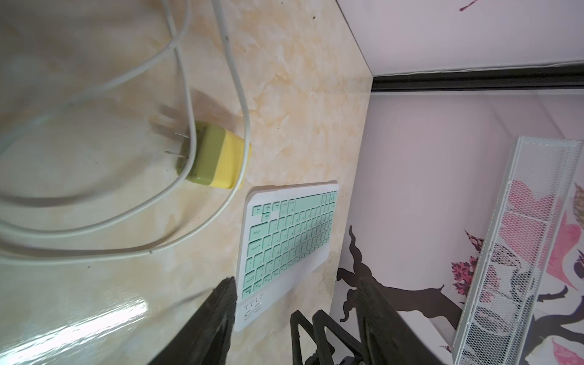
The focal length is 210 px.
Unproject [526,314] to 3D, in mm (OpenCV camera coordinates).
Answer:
(443, 234, 397)

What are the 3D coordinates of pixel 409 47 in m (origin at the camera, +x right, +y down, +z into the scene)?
(0.239, -0.257, 0.410)

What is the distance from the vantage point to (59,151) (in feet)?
0.34

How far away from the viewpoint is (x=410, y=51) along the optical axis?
421 millimetres

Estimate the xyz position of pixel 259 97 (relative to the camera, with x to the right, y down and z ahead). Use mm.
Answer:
(-32, -80, 206)

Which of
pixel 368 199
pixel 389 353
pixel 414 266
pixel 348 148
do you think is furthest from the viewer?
pixel 368 199

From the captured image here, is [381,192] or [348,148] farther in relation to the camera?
[381,192]

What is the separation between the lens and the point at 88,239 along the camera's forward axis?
0.396ft

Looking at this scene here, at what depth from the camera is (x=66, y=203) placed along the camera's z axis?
0.361 ft

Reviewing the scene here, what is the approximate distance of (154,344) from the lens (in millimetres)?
168

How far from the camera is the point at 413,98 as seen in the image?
0.54 metres

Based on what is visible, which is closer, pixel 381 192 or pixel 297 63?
pixel 297 63

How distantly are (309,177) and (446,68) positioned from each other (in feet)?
1.36

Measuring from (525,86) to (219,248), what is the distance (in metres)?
0.62

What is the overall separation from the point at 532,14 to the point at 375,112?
0.32m

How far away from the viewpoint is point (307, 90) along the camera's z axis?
27.2cm

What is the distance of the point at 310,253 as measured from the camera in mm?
374

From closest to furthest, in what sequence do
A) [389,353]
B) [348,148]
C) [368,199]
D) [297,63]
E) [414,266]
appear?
[389,353] < [297,63] < [348,148] < [414,266] < [368,199]

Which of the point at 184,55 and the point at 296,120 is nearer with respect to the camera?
the point at 184,55

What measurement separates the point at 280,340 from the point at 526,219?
0.51 meters

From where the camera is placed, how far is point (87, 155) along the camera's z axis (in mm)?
112

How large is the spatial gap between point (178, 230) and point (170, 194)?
0.03m

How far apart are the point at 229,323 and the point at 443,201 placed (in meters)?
0.55
